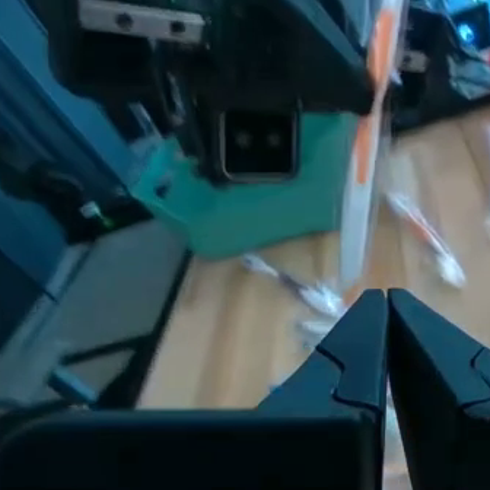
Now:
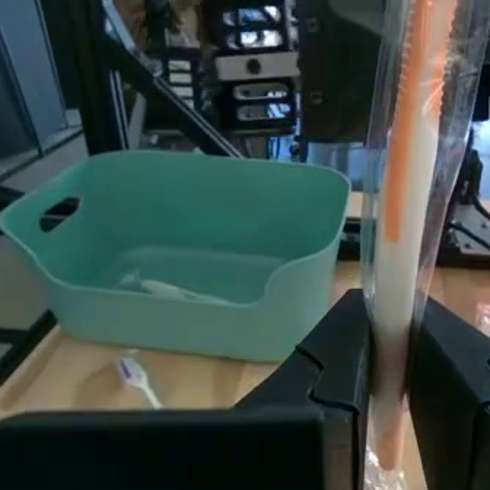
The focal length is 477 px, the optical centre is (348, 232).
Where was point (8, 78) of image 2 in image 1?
[72, 138]
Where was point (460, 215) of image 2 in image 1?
[460, 70]
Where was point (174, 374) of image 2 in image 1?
[281, 255]
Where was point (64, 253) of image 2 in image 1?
[179, 209]
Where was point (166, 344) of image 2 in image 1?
[268, 239]
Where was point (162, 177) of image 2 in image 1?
hidden
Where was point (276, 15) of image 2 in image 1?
out of view
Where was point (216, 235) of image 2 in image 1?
hidden
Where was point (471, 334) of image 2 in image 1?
on the gripper
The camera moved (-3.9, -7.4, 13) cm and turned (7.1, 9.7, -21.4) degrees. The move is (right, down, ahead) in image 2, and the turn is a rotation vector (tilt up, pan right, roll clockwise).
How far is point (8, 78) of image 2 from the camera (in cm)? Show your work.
In image 1: (72, 138)
Lens distortion: too large to triangulate
Depth ≈ 275.9 cm
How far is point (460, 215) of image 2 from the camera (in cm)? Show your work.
In image 1: (460, 70)
Lens distortion: small
Corrected for the turn = (460, 70) rotated by (-7.1, -9.7, 21.4) degrees = (414, 170)
Disparity in x = 414 - 460 = -46 px
Pixels from centre = 414 - 348 = 66 px
Depth = (focal length * move right - pixels from centre * move ahead) / disparity = (477 * (-3.9) - 66 * 13) / (-46) = (-1860.3 - 858) / (-46) = -2718.3 / (-46) = 59.1 cm
